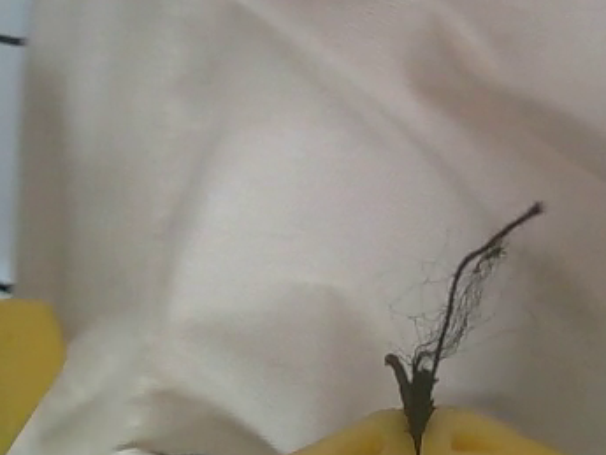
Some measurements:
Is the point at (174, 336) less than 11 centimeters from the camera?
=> No.
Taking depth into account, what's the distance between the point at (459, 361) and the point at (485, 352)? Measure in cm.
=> 0.8 centimeters
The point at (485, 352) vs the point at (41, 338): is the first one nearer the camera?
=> No.
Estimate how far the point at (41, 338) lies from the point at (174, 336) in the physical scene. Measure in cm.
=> They're about 7.1 centimeters apart.
